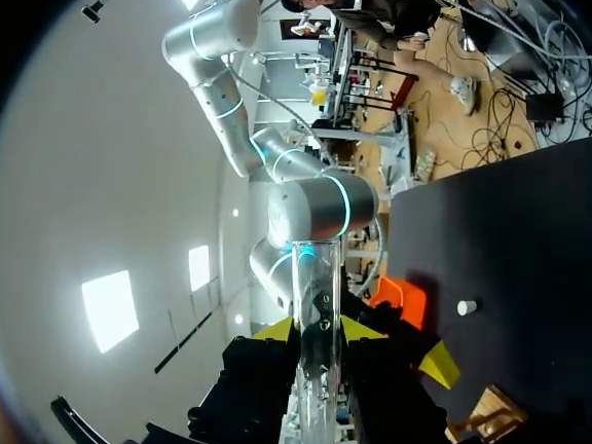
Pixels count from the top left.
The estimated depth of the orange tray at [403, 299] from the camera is 0.38 m.
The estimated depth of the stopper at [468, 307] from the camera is 0.23 m.
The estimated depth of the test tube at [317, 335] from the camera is 0.10 m.
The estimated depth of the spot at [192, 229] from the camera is 2.90 m.
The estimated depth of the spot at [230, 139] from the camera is 0.50 m.
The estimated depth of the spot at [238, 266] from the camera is 4.73 m.
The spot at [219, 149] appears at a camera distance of 3.68 m.
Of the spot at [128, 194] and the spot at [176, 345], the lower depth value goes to the spot at [128, 194].
